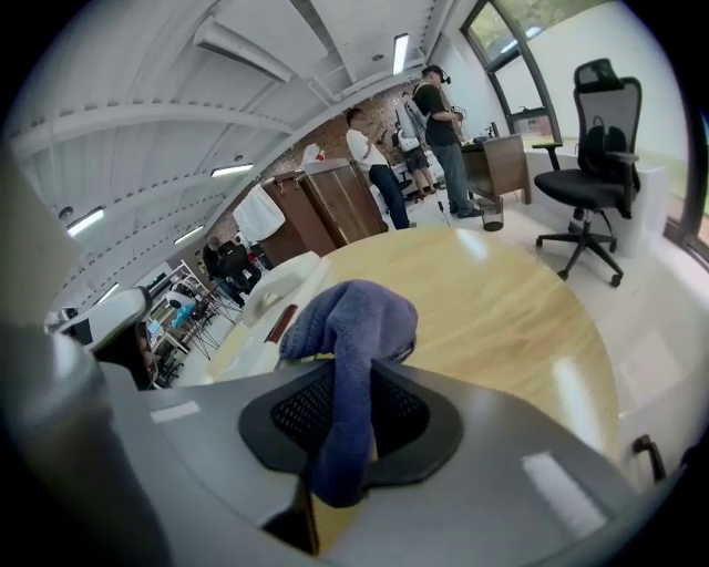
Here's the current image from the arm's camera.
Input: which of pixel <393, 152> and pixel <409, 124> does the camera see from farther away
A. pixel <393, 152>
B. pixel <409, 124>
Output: A
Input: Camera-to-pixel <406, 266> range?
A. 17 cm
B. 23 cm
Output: B
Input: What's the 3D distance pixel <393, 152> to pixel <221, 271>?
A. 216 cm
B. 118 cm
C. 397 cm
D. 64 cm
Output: C
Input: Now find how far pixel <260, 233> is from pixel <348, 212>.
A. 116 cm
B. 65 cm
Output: B
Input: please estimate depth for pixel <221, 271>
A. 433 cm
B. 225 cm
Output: B
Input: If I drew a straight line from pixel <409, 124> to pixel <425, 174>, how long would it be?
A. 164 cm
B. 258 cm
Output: A
